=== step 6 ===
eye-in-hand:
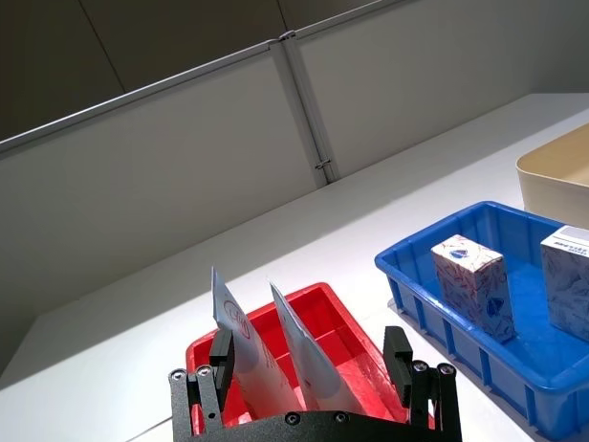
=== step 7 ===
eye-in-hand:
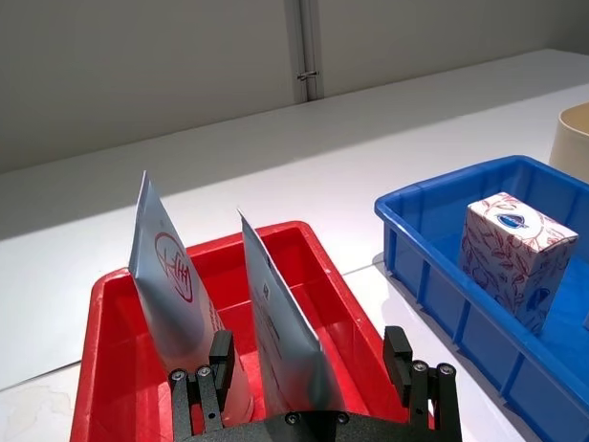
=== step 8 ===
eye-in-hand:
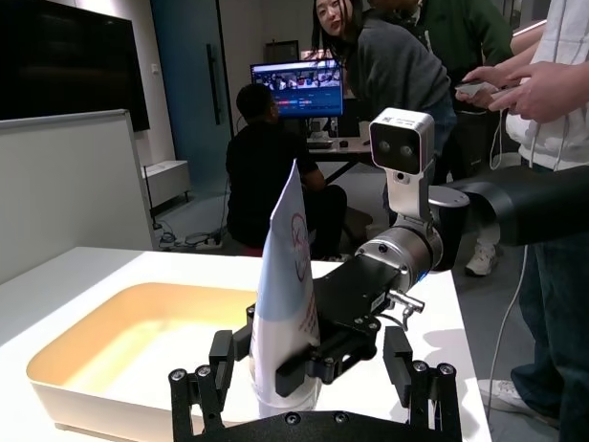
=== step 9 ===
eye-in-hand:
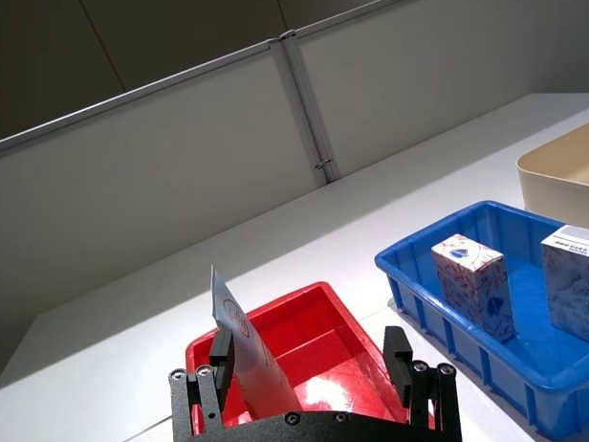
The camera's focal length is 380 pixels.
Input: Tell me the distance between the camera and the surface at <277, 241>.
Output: Roughly 73.0 centimeters
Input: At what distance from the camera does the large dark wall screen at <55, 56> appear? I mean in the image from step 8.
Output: Roughly 254.6 centimeters
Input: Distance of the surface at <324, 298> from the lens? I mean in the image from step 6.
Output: Roughly 45.4 centimeters
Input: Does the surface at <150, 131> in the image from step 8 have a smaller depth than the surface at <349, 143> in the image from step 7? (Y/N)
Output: N
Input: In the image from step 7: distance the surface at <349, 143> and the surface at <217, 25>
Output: Roughly 30.2 centimeters
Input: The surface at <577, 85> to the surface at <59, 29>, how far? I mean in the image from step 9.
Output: Roughly 353.4 centimeters
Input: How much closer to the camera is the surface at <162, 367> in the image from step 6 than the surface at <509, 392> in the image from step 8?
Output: 62.3 centimeters
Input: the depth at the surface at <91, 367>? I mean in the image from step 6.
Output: Roughly 58.1 centimeters
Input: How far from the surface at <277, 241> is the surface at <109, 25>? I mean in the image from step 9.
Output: Roughly 321.2 centimeters
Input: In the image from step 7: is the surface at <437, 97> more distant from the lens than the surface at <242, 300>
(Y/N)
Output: Y
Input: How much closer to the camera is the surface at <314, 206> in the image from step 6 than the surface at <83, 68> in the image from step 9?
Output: 235.9 centimeters
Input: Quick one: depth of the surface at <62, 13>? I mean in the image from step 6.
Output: Roughly 121.1 centimeters
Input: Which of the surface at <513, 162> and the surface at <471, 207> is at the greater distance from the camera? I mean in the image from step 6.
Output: The surface at <513, 162>
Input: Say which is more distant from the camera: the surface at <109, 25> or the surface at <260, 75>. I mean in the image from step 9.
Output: The surface at <109, 25>
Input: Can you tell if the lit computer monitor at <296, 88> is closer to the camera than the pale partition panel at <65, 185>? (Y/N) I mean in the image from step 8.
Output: N
